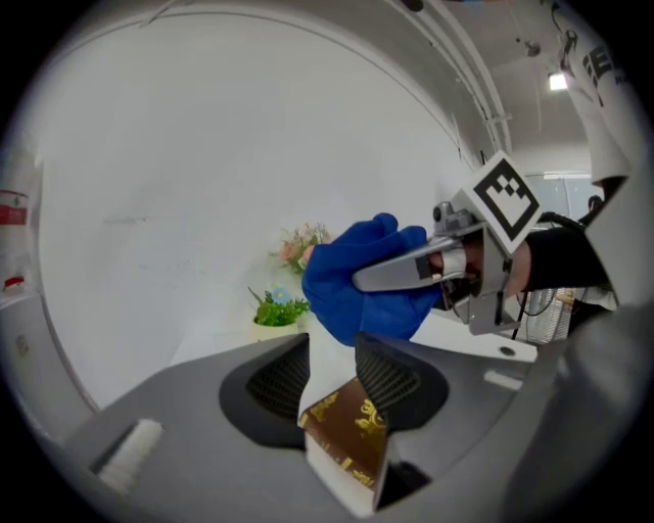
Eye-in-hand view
(1) Depth check: is the spot at pixel column 283, row 217 in front of the cloth @ column 335, row 290 from the camera's point of view? Return a boolean.
Solution: False
(2) Depth check: is the spot at pixel column 327, row 229 in front of the spot at pixel column 456, row 175 from the camera's point of view? Return a boolean.
Solution: True
(3) Depth check: is the spot at pixel column 415, row 258 in front of the spot at pixel column 220, row 284 from the camera's point of view? Return a boolean.
Solution: True
(4) Depth check: is the spot at pixel column 220, row 340 in front of the spot at pixel column 361, row 125 from the camera's point of view? Return a boolean.
Solution: True
